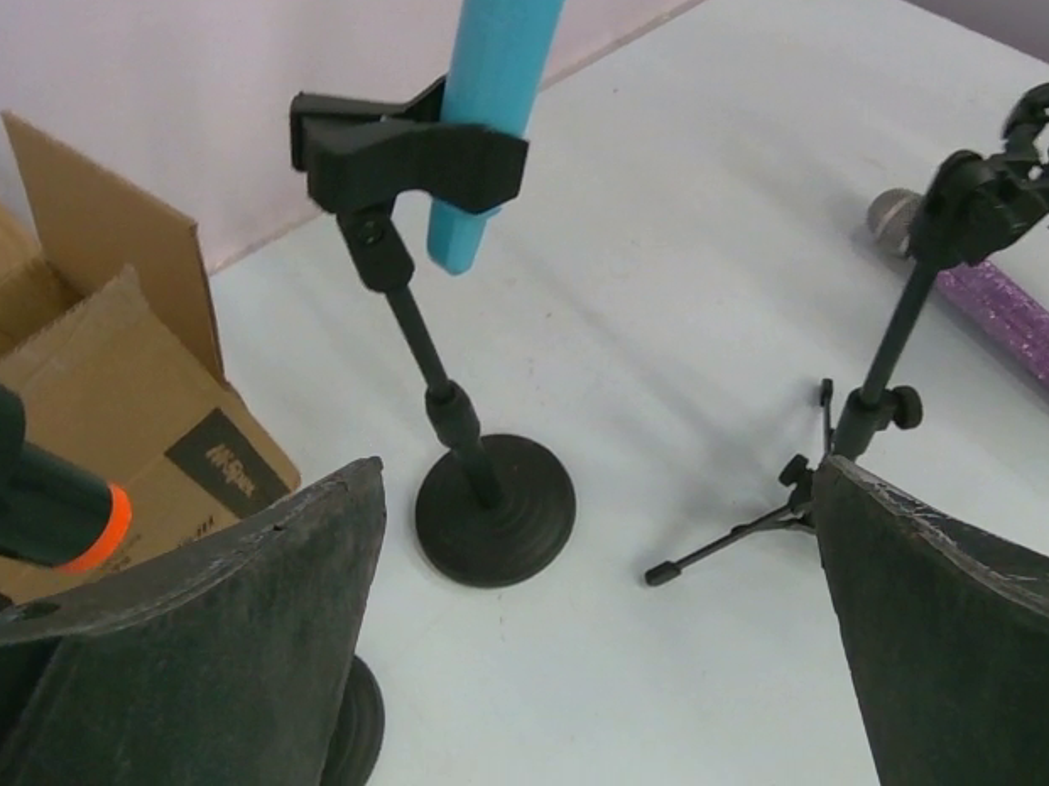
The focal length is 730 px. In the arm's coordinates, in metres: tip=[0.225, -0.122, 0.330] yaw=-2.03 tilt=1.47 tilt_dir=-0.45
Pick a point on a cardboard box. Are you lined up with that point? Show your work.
Cardboard box: at (75, 345)
Going straight down, the gripper lands at: (649, 731)
Offset right in the image ≈ -0.251 m
Offset up in the image ≈ 0.130 m
Image right, in the arm's axes = (cos(yaw), sin(yaw)) = (cos(-2.03), sin(-2.03)) = (-0.443, -0.896)
Image up, in the arm's axes = (-sin(yaw), cos(yaw)) = (0.896, -0.443)
Move = offset right × image right + offset up × image up = -0.251 × (-0.443, -0.896) + 0.130 × (0.896, -0.443) = (0.228, 0.167) m
Goal = tip + move = (0.225, -0.122) + (0.228, 0.167) = (0.453, 0.045) m
Distance to move = √(0.228² + 0.167²) = 0.283 m
Lined up (within 0.02 m)? 0.283 ≥ 0.02, so no
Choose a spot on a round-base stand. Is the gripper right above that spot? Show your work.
Round-base stand: at (487, 545)
Going straight down, the gripper lands at: (649, 731)
Offset right in the image ≈ -0.101 m
Offset up in the image ≈ 0.110 m
Image right, in the arm's axes = (cos(yaw), sin(yaw)) = (cos(-2.03), sin(-2.03)) = (-0.443, -0.896)
Image up, in the arm's axes = (-sin(yaw), cos(yaw)) = (0.896, -0.443)
Move = offset right × image right + offset up × image up = -0.101 × (-0.443, -0.896) + 0.110 × (0.896, -0.443) = (0.143, 0.042) m
Goal = tip + move = (0.225, -0.122) + (0.143, 0.042) = (0.368, -0.080) m
Distance to move = √(0.143² + 0.042²) = 0.149 m
Lined up (within 0.02 m)? 0.149 ≥ 0.02, so no
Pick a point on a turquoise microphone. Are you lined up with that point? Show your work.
Turquoise microphone: at (502, 63)
Going straight down, the gripper lands at: (649, 731)
Offset right in the image ≈ -0.035 m
Offset up in the image ≈ 0.163 m
Image right, in the arm's axes = (cos(yaw), sin(yaw)) = (cos(-2.03), sin(-2.03)) = (-0.443, -0.896)
Image up, in the arm's axes = (-sin(yaw), cos(yaw)) = (0.896, -0.443)
Move = offset right × image right + offset up × image up = -0.035 × (-0.443, -0.896) + 0.163 × (0.896, -0.443) = (0.162, -0.041) m
Goal = tip + move = (0.225, -0.122) + (0.162, -0.041) = (0.387, -0.163) m
Distance to move = √(0.162² + (-0.041)²) = 0.167 m
Lined up (within 0.02 m)? 0.167 ≥ 0.02, so no
